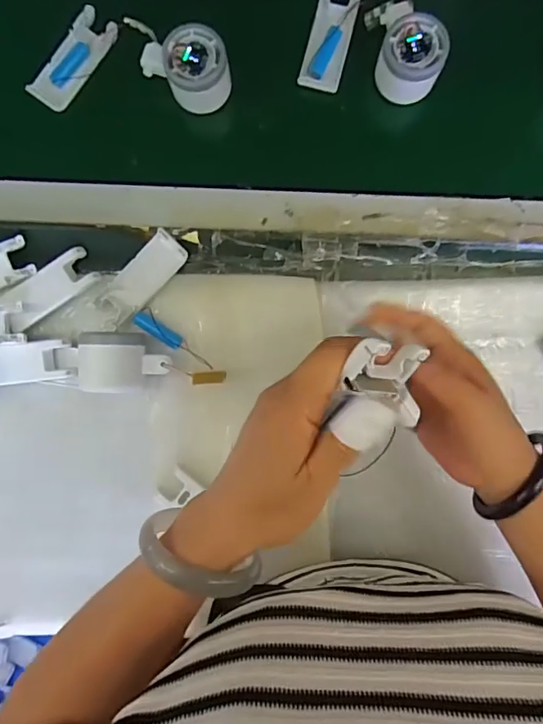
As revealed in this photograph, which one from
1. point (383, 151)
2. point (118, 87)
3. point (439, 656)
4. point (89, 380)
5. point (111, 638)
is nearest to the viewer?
point (439, 656)

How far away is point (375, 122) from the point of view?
56.3 cm

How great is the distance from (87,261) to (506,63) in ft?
1.62

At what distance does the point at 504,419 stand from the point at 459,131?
390 mm

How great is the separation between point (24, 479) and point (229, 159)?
406 mm

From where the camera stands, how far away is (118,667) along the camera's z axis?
0.27 meters

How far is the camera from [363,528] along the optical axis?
18.96 inches

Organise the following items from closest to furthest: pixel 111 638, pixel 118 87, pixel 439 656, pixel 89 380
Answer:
pixel 439 656 < pixel 111 638 < pixel 89 380 < pixel 118 87

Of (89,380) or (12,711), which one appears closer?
(12,711)

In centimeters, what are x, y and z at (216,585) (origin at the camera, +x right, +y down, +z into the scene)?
(-3.0, 12.2, 26.9)

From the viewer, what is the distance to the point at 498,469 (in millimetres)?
313

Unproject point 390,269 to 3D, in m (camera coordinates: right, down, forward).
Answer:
(0.116, -0.090, 0.480)

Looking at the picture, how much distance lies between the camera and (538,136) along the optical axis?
0.54 meters

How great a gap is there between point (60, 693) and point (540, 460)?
31.6 centimetres

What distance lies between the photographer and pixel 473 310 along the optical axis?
477 mm

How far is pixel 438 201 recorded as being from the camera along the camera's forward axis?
0.48 metres

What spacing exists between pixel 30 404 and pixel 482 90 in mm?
592

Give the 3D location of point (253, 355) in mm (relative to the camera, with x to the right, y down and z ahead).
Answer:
(-17, -7, 474)

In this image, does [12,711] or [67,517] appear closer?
[12,711]

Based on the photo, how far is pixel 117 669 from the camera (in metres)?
0.27

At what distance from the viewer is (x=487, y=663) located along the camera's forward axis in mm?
242

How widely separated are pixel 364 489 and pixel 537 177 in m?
0.40

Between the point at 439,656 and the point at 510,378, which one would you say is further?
the point at 510,378
